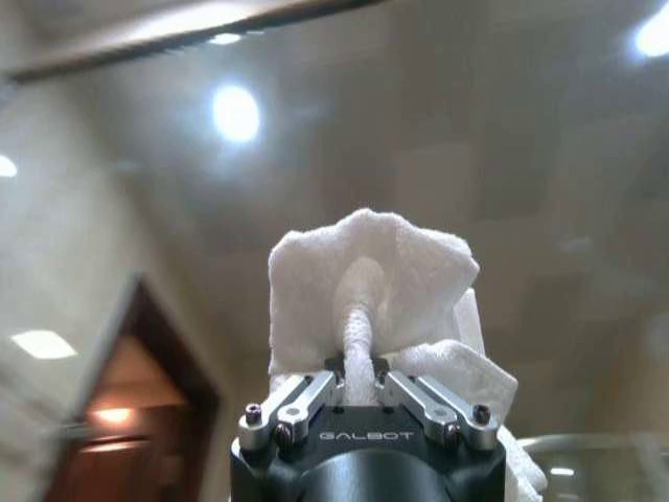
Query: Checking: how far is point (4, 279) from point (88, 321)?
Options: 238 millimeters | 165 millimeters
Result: 238 millimeters
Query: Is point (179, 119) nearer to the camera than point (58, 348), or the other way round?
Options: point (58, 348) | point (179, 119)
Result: point (58, 348)
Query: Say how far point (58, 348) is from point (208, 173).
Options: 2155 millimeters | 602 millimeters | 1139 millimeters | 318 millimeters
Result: 602 millimeters
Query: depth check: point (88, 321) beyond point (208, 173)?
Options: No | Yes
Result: No
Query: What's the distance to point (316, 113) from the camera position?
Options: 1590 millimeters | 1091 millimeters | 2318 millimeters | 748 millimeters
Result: 1091 millimeters
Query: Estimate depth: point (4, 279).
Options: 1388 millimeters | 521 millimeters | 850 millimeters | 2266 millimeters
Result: 850 millimeters
